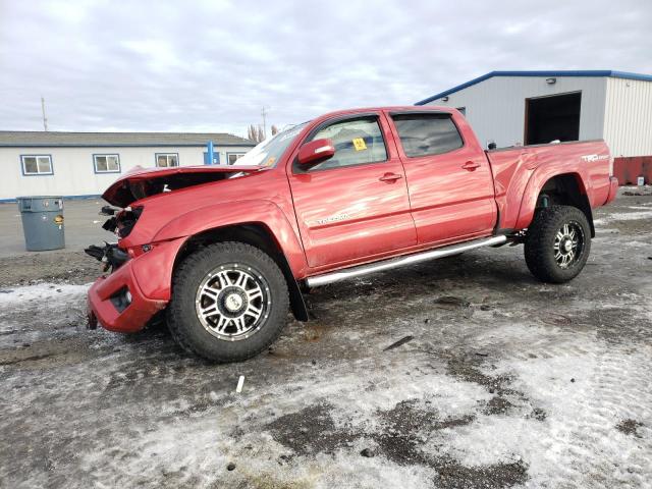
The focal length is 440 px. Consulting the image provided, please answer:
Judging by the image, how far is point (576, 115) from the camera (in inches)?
1045

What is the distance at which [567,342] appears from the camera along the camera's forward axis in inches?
132

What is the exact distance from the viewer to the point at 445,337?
3584mm

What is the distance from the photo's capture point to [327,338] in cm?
370

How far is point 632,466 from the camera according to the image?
2.00 metres

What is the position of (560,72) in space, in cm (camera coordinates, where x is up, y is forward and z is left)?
(730, 1869, -999)

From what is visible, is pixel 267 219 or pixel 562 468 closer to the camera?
pixel 562 468

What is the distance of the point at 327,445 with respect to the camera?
2.25 m

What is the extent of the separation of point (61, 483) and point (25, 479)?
0.19 metres

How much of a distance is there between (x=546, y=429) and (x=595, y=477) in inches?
13.9

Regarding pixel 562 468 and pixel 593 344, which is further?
pixel 593 344

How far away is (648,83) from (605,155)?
19.3m

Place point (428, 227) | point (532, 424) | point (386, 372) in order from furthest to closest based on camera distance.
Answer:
1. point (428, 227)
2. point (386, 372)
3. point (532, 424)

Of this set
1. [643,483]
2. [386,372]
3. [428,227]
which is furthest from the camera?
[428,227]

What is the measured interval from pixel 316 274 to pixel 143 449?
6.00ft

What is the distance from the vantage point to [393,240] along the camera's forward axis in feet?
12.8

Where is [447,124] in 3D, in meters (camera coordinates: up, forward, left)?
(1.22, 4.46, -1.24)

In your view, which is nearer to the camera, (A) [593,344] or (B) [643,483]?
(B) [643,483]

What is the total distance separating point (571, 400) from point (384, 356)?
4.02ft

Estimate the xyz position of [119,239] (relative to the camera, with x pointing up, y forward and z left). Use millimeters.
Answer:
(33, 3201, 1503)

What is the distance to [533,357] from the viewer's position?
3.14 metres

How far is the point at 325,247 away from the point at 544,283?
9.35 feet

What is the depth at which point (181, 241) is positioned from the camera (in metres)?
3.07
